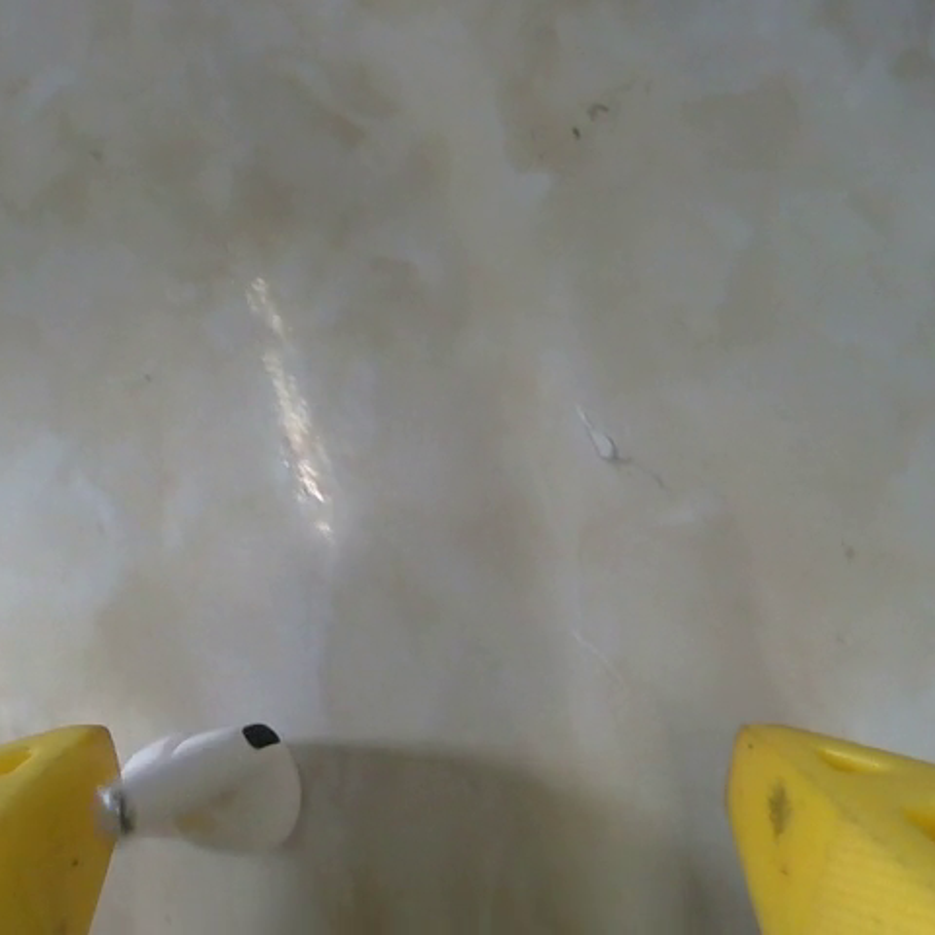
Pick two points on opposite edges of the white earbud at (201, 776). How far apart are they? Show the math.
True size ≈ 1.5 cm
Endpoints: (197, 844), (204, 733)
Apparent size = √((204 − 197)² + (844 − 733)²) = 111 px
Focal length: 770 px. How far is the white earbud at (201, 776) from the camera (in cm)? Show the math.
Depth = focal length × true size / apparent size = 770 × 1.5 / 111 = 10.4 cm
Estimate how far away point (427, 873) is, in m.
0.106
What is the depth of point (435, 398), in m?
0.117
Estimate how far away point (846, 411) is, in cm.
12.4
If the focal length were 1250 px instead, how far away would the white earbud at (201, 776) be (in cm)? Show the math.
Depth = focal length × true size / apparent size = 1250 × 1.5 / 111 = 16.9 cm
